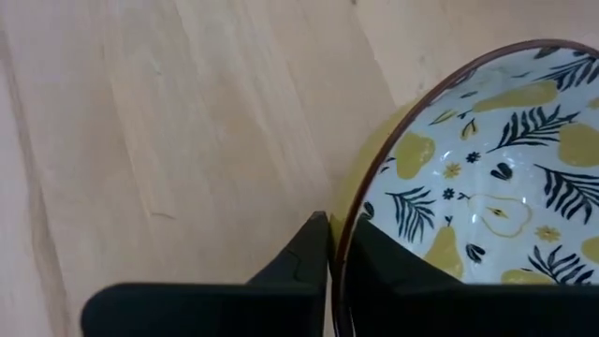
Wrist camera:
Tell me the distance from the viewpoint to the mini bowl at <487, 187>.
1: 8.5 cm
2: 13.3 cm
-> 2
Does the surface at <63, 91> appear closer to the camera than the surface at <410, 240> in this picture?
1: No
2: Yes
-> 1
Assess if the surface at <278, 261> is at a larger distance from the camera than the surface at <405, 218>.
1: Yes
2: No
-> 2
